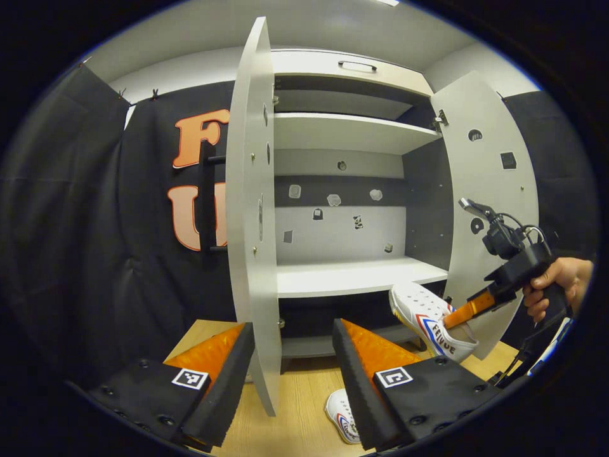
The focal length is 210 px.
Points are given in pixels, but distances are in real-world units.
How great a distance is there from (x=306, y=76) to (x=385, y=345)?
2.048ft

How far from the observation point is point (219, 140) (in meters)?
0.738

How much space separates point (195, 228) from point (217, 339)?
0.770m

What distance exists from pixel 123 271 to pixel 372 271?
3.239 ft

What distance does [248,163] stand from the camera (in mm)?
161

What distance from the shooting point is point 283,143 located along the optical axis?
22.19 inches

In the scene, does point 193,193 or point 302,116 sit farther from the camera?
point 193,193

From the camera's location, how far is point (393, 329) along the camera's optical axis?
51.2 centimetres

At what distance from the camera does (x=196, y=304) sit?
810 millimetres

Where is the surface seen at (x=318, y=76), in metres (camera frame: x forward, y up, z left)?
(0.400, 0.465, -0.047)

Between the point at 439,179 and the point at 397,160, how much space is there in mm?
228

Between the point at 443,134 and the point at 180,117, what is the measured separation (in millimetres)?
1063

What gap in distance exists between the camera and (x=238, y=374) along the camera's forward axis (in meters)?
0.087

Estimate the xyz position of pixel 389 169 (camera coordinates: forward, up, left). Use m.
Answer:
(0.689, 0.252, -0.325)

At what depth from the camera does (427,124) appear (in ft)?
1.617

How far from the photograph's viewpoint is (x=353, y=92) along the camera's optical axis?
1.607 feet

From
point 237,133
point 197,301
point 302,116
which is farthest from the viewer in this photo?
point 197,301

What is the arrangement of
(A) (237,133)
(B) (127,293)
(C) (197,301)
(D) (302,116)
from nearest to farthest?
(A) (237,133), (D) (302,116), (B) (127,293), (C) (197,301)

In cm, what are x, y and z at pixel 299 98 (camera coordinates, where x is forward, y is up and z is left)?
(52.5, 47.4, 0.8)

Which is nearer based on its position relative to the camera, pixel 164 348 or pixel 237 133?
pixel 237 133

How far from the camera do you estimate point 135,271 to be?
0.658 m

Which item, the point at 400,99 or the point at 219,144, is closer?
the point at 400,99

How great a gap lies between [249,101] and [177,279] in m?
0.922
